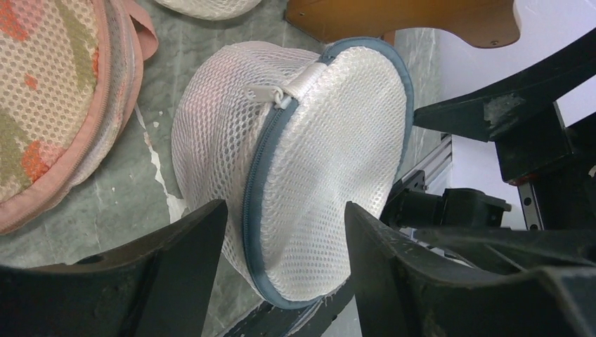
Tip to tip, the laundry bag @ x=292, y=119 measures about 16.9 cm.
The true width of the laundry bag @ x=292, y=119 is 11.4 cm.
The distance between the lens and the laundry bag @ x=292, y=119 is 12.6 cm.
